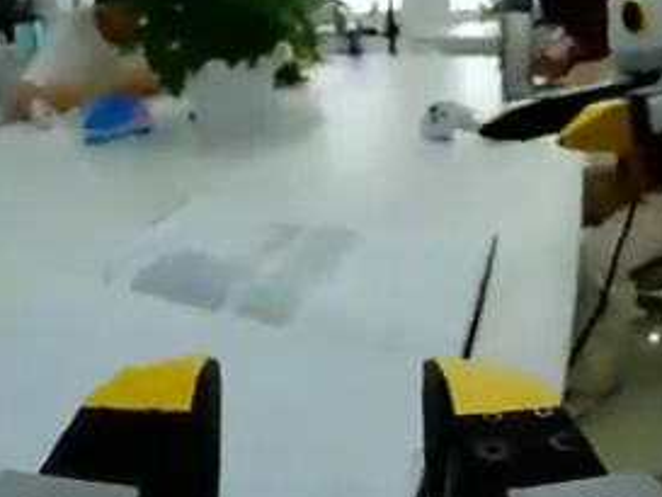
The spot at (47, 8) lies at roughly three hundred eighty-eight centimetres from the camera.
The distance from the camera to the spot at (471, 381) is ten centimetres.
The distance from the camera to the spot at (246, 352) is thirty centimetres.
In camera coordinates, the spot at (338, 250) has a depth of forty-one centimetres.
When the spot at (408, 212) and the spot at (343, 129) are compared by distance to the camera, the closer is the spot at (408, 212).
